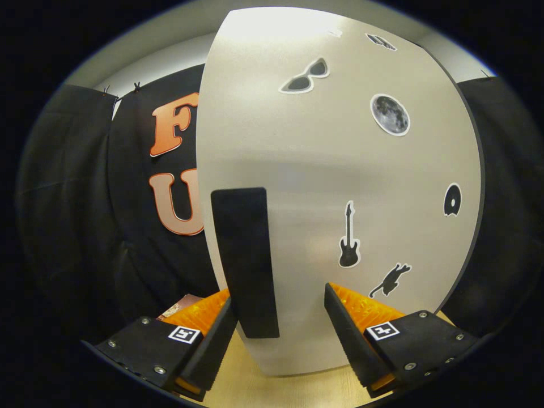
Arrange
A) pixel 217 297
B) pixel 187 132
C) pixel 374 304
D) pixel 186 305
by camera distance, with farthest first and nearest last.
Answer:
1. pixel 187 132
2. pixel 186 305
3. pixel 217 297
4. pixel 374 304

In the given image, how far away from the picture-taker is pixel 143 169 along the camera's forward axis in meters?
0.652

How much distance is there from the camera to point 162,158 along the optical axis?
0.634 metres

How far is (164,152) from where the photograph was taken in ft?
2.065

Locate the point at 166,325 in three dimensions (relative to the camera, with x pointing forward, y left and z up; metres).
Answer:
(0.066, 0.058, -0.073)

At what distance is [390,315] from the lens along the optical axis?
0.075m

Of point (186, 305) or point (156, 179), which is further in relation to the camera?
point (156, 179)

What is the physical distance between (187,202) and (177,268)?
356mm

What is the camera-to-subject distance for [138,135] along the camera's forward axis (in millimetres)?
634

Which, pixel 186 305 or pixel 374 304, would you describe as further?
pixel 186 305

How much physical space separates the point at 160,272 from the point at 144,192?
1.395 feet

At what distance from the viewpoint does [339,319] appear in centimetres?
9.4

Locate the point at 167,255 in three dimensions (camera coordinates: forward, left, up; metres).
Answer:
(0.698, 0.465, -0.252)

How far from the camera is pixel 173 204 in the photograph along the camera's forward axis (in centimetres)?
65.6

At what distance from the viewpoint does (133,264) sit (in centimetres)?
65.8

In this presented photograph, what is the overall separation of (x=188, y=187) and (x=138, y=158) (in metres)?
0.332

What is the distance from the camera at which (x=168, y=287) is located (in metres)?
0.720

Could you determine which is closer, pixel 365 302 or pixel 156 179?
pixel 365 302

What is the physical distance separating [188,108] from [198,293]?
91.3cm

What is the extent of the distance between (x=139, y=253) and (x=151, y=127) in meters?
0.653

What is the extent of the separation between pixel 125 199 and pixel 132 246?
0.252 metres

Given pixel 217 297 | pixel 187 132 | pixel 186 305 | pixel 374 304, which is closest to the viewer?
pixel 374 304

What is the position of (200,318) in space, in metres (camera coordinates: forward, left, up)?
(0.088, 0.046, -0.080)
